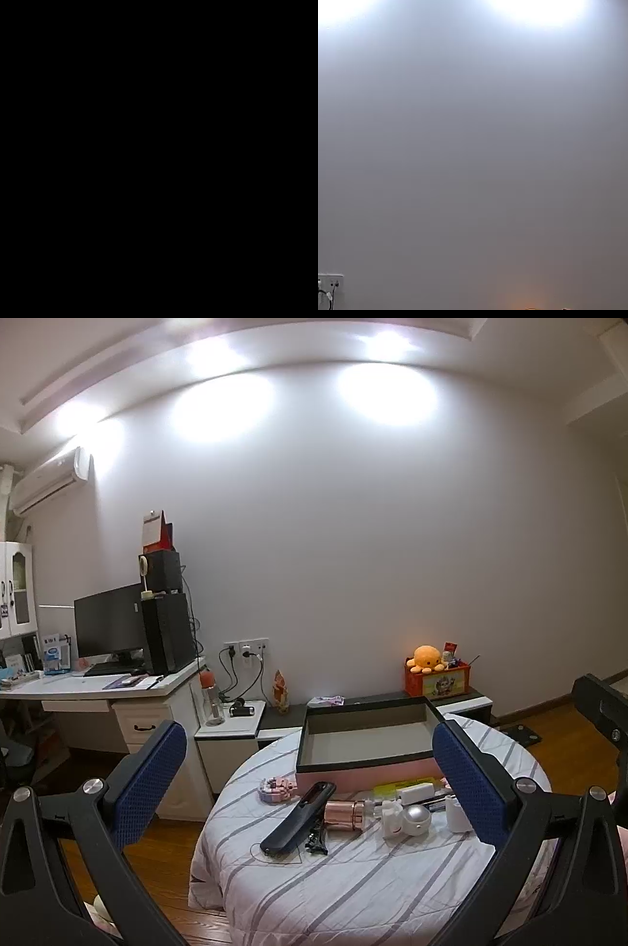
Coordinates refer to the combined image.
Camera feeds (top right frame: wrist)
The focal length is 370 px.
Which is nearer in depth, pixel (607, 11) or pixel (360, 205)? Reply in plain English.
It looks like pixel (360, 205) is nearer.

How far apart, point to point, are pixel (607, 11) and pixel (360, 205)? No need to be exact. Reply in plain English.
Roughly 1.6 m.

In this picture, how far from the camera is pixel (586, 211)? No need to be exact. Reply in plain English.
Pixel (586, 211) sits about 1.6 m away.

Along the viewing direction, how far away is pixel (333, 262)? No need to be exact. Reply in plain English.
Depth: 1.4 m.

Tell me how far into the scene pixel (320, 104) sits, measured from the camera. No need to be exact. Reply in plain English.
Close to 1.6 m.

